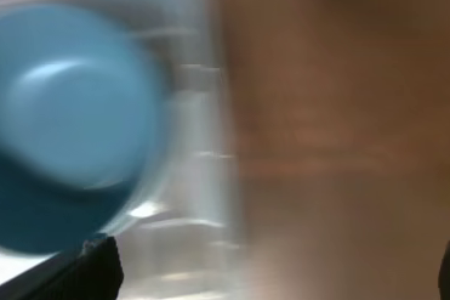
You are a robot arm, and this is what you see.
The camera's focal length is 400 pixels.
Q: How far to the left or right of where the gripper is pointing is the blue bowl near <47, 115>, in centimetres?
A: 18.7 cm to the left
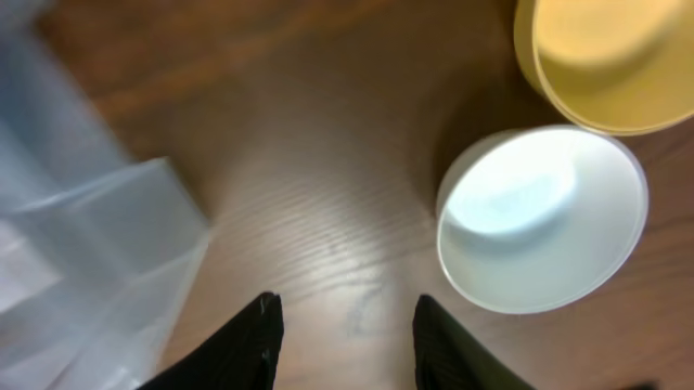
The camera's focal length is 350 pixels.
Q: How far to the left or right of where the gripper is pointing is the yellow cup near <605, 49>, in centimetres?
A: 15.5 cm to the right
